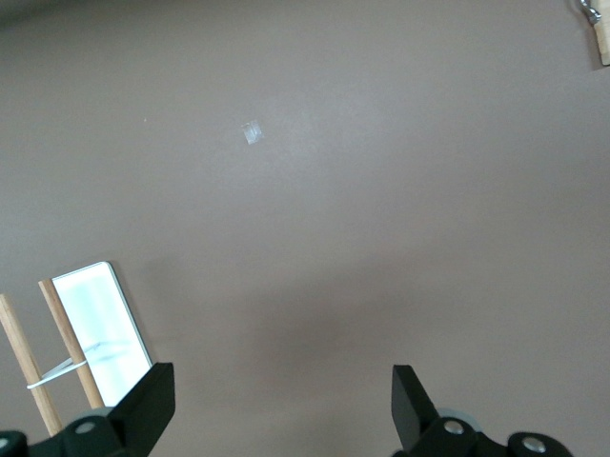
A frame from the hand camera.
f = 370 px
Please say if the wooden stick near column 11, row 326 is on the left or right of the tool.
left
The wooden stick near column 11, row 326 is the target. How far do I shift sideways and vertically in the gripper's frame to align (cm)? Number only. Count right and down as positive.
[-34.7, 7.5]
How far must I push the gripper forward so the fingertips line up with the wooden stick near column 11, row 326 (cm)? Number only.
27.1
